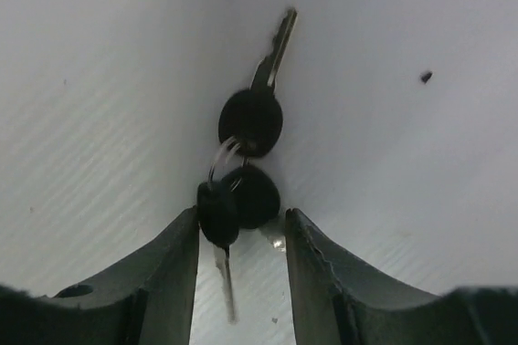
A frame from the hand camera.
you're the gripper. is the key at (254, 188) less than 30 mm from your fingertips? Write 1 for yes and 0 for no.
1
